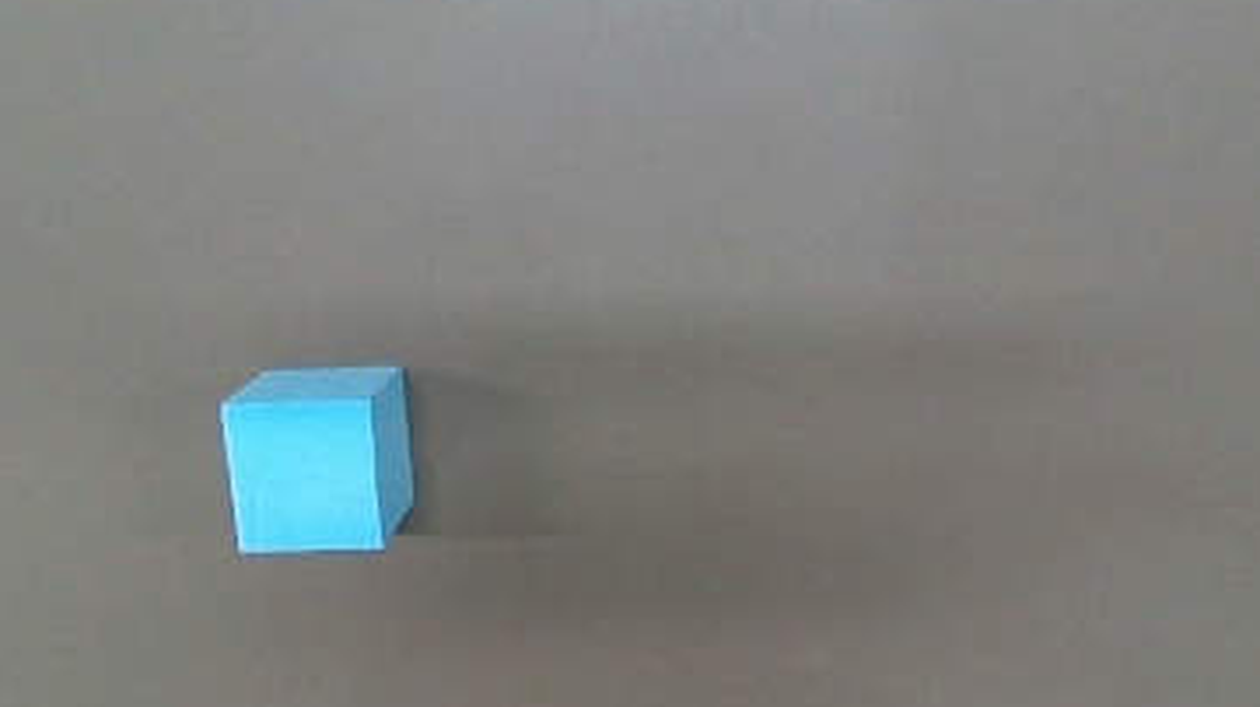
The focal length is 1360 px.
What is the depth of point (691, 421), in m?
0.584
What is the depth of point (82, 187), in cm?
56.6
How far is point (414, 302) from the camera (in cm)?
57.4
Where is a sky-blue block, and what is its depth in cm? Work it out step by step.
Location: (316, 463)
Opposite edges: (227, 466), (412, 456)
Apparent size = sqrt((412 - 227)**2 + (466 - 456)**2) = 185 px
Physical size ~ 7.6 cm
Depth = focal length * physical size / apparent size = 1360 * 7.6 / 185 = 55.9 cm
